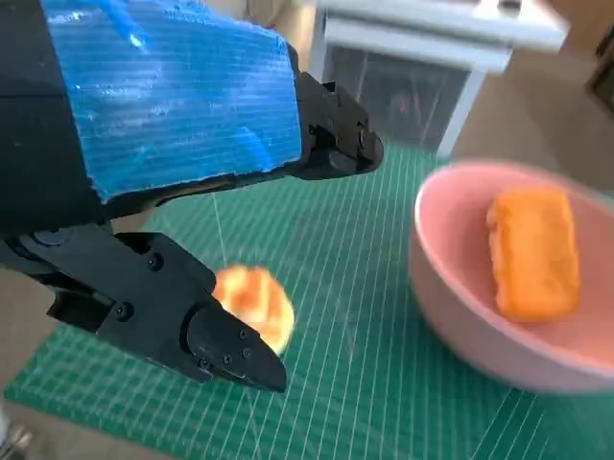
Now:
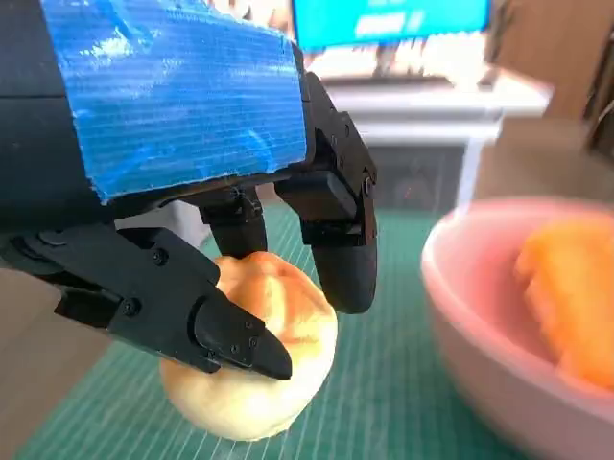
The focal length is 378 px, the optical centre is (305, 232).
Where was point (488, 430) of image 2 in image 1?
[432, 336]
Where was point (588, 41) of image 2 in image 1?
out of view
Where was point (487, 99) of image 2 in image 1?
[503, 25]
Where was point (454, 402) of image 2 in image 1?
[411, 313]
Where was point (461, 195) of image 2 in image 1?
[453, 121]
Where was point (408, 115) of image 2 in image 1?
[419, 28]
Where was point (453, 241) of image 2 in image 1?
[438, 190]
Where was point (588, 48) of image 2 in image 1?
out of view
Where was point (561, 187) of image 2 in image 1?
[550, 124]
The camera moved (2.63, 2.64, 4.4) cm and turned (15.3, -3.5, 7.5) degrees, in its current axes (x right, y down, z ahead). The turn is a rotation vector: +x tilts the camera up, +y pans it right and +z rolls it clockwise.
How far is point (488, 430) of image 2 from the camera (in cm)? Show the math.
In image 1: (432, 336)
Lens distortion: small
Without the rotation = (432, 336) rotated by (-15.3, 3.5, -7.5) degrees = (496, 438)
Shift in x = 496 − 488 = 8 px, too small to triangulate
Depth by eye ≈ 22.3 cm
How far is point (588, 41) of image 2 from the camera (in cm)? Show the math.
In image 1: out of view, so can't triangulate
Depth by eye ≈ 283.0 cm
